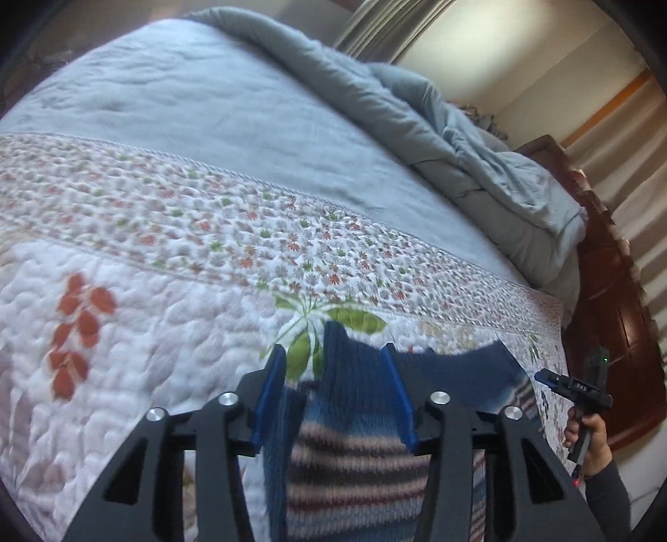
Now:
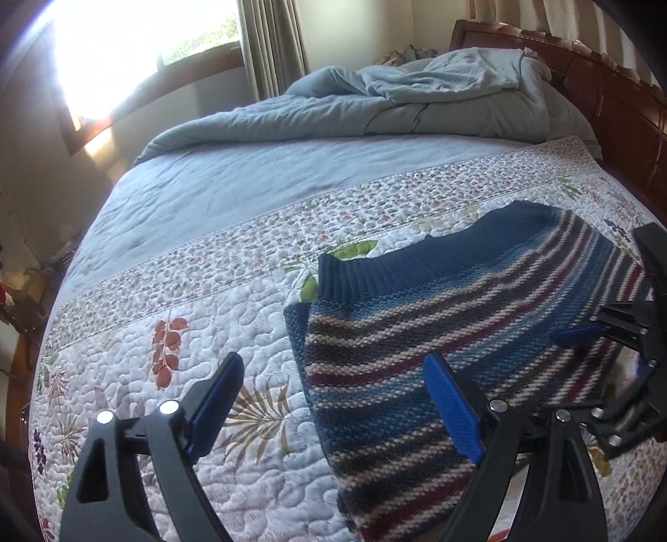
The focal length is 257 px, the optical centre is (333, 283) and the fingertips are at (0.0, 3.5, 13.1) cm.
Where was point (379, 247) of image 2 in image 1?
[385, 334]
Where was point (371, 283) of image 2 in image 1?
[375, 393]
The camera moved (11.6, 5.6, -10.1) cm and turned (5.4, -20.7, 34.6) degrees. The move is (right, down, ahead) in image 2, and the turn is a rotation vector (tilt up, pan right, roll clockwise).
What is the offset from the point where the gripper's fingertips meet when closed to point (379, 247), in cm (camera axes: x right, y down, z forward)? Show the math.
Match in image 1: (385, 334)
Lens distortion: small
With the camera's turn undone = (385, 334) rotated by (-5.4, 20.7, -34.6) degrees = (524, 292)
Parallax in x = 524 - 379 = 145 px
Pixels from centre = 524 - 333 = 191 px
Depth = (focal length * move right - pixels from centre * move ahead) / parallax = (257 * 11.6 - 191 * (-10.1)) / 145 = (2981.2 - (-1929.1)) / 145 = 4910.3 / 145 = 33.9 cm
Right of the camera ≈ 6.3 cm
Down from the camera ≈ -4.8 cm
From the fingertips = (right, down, depth) - fingertips = (6.3, -4.8, 33.9) - (0.0, 3.5, 13.1) = (6.3, -8.3, 20.8) cm
Between the fingers? no
